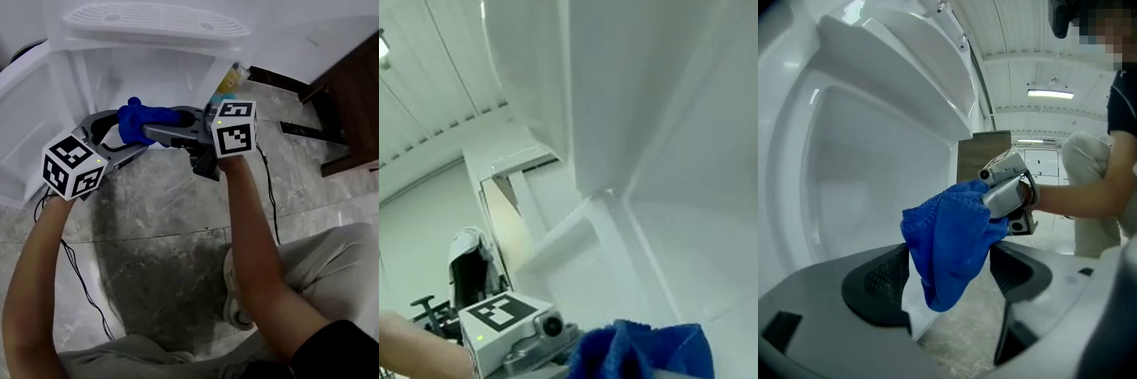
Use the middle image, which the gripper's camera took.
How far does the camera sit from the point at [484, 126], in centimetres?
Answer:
310.2 cm.
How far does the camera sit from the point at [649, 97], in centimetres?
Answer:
12.5 cm.
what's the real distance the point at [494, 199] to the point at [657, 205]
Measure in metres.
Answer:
2.394 m.
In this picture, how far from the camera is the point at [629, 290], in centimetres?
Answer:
22.9 cm.
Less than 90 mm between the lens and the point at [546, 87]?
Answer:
No.
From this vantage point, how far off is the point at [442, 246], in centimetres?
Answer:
260.0 cm.
